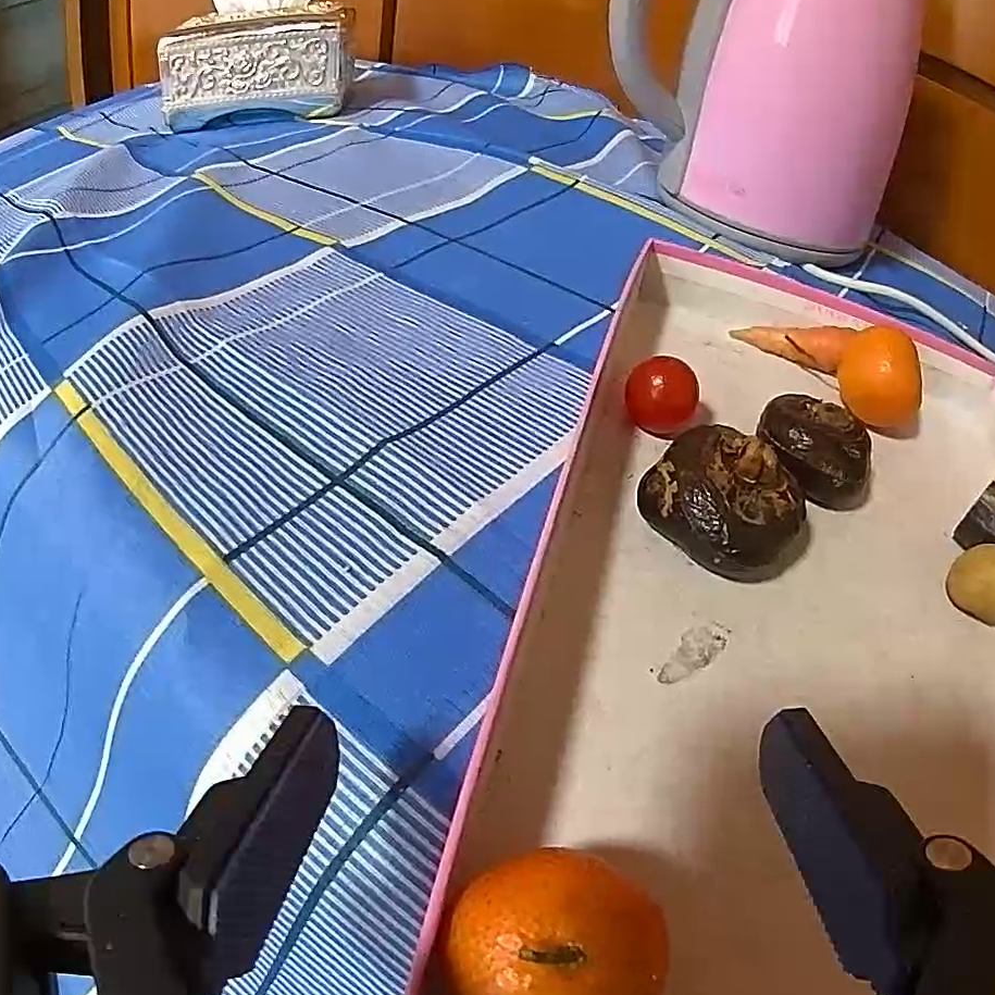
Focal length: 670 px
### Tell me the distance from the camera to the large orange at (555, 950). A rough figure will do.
About 86 mm

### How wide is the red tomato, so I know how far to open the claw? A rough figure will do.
About 25 mm

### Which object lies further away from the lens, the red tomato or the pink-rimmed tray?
The red tomato

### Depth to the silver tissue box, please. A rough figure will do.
About 428 mm

